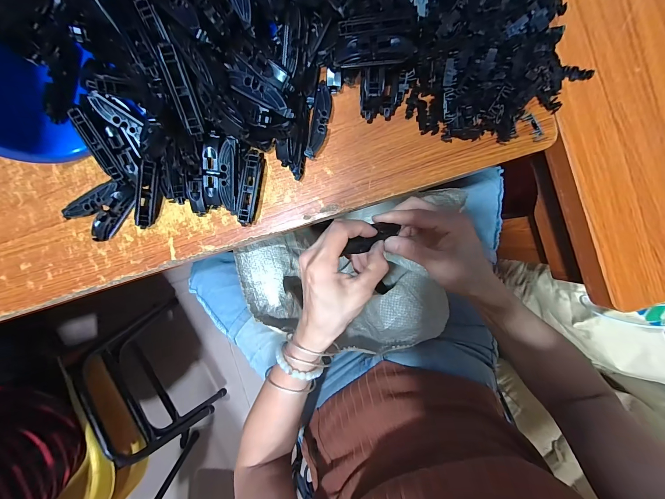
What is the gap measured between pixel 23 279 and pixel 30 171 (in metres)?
0.132

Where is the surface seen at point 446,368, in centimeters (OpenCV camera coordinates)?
(15.3, 15.9, 37.4)

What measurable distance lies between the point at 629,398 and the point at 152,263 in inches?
37.59

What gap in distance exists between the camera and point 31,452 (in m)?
0.456

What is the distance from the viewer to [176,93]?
26.1cm

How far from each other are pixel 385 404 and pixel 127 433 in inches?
24.81

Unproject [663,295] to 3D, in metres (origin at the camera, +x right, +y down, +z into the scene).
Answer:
(0.361, 0.050, 0.305)

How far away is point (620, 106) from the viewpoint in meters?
0.304

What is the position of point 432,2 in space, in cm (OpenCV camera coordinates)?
(9.6, -23.8, 27.0)

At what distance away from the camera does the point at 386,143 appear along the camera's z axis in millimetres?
317

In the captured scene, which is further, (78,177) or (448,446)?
(78,177)

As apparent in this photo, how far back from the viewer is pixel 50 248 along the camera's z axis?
340 mm

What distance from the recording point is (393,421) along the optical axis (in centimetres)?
30.5

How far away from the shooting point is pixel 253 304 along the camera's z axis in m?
0.411

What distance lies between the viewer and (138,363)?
2.302 ft

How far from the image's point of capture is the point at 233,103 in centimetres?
26.4

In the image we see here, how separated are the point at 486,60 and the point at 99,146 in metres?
0.403

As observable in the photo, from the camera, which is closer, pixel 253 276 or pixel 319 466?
pixel 319 466

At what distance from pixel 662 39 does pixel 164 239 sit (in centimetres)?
58.9

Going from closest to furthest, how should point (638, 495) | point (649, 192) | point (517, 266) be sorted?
point (638, 495) → point (649, 192) → point (517, 266)

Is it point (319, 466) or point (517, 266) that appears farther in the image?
point (517, 266)

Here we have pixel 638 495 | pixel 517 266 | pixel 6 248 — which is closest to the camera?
pixel 638 495

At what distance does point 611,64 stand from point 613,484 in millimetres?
410
